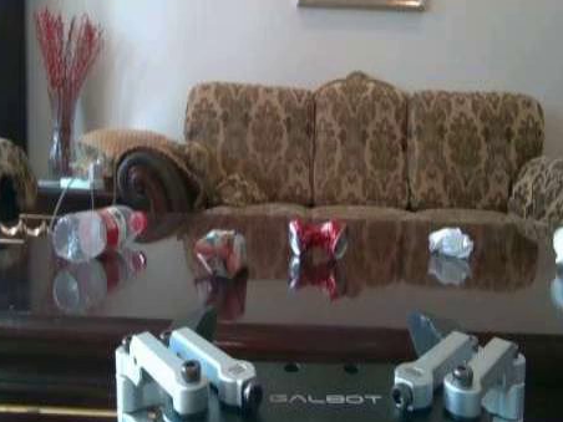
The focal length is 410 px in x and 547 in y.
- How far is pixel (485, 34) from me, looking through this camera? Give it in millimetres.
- About 2435 millimetres
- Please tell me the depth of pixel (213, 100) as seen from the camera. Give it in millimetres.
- About 2289 millimetres
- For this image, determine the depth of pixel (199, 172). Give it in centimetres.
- About 185.0 centimetres
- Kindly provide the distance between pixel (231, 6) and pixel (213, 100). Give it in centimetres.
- About 56.0 centimetres
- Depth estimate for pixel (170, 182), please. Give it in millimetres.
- About 1733 millimetres
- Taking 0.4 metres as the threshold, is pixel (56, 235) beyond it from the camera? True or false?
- True
